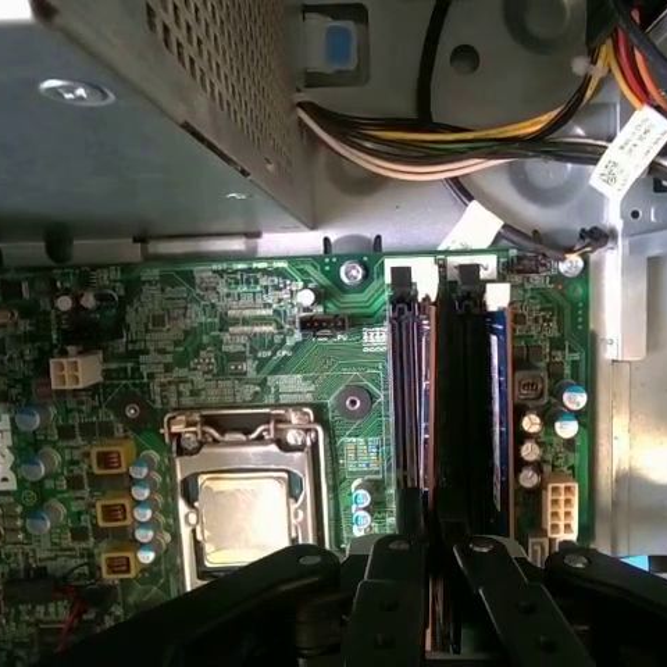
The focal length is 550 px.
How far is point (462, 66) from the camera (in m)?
0.184
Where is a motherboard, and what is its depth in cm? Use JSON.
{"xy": [157, 424], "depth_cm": 18.5}
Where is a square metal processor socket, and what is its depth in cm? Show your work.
Position in the image: (243, 507)
Opposite edges: (200, 520), (290, 518)
Span in pixels = sqrt((290 - 200)**2 + (520 - 518)**2) = 90 px
Real span ~ 3.0 cm
Distance = focal length * real span / span in pixels = 550 * 3.0 / 90 = 18.3 cm
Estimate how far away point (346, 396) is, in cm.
18.4
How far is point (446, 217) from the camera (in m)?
0.187
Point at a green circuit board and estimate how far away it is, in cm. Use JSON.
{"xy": [192, 336], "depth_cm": 18.2}
